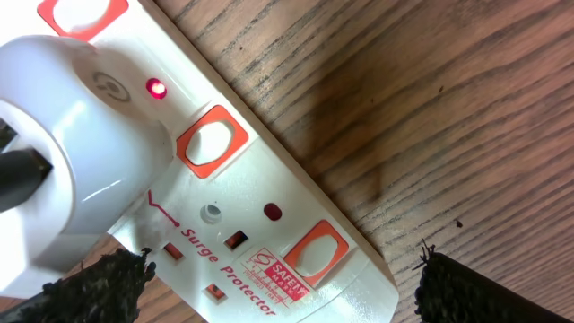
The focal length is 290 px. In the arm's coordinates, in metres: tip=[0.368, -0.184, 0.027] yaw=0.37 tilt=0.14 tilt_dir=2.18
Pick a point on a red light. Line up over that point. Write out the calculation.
Red light: pixel (158, 88)
Going straight down, the gripper lands at: (284, 251)
Gap right in the image ≈ -0.039 m
Gap up in the image ≈ 0.056 m
Image right, in the arm's axes = (cos(yaw), sin(yaw)) = (cos(0.37), sin(0.37)) = (0.932, 0.362)
Image up, in the arm's axes = (-sin(yaw), cos(yaw)) = (-0.362, 0.932)
Move = gap right * image right + gap up * image up = -0.039 * (0.932, 0.362) + 0.056 * (-0.362, 0.932) = (-0.057, 0.038) m
New position = tip + move = (0.368, -0.184) + (-0.057, 0.038) = (0.311, -0.146) m
Distance to move = sqrt((-0.057)^2 + 0.038^2) = 0.069 m
Lined up already (within 0.02 m)? 0.069 >= 0.02, so no
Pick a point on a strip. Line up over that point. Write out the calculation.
Strip: pixel (268, 223)
Going straight down, the gripper lands at: (284, 251)
Gap right in the image ≈ -0.006 m
Gap up in the image ≈ 0.010 m
Image right, in the arm's axes = (cos(yaw), sin(yaw)) = (cos(0.37), sin(0.37)) = (0.932, 0.362)
Image up, in the arm's axes = (-sin(yaw), cos(yaw)) = (-0.362, 0.932)
Move = gap right * image right + gap up * image up = -0.006 * (0.932, 0.362) + 0.010 * (-0.362, 0.932) = (-0.009, 0.007) m
New position = tip + move = (0.368, -0.184) + (-0.009, 0.007) = (0.359, -0.177) m
Distance to move = sqrt((-0.009)^2 + 0.007^2) = 0.011 m
Lined up already (within 0.02 m)? 0.011 < 0.02, so yes
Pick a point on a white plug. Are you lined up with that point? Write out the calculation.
White plug: pixel (73, 153)
Going straight down, the gripper lands at: (284, 251)
Gap right in the image ≈ -0.043 m
Gap up in the image ≈ 0.044 m
Image right, in the arm's axes = (cos(yaw), sin(yaw)) = (cos(0.37), sin(0.37)) = (0.932, 0.362)
Image up, in the arm's axes = (-sin(yaw), cos(yaw)) = (-0.362, 0.932)
Move = gap right * image right + gap up * image up = -0.043 * (0.932, 0.362) + 0.044 * (-0.362, 0.932) = (-0.056, 0.025) m
New position = tip + move = (0.368, -0.184) + (-0.056, 0.025) = (0.312, -0.159) m
Distance to move = sqrt((-0.056)^2 + 0.025^2) = 0.061 m
Lined up (within 0.02 m)? 0.061 >= 0.02, so no
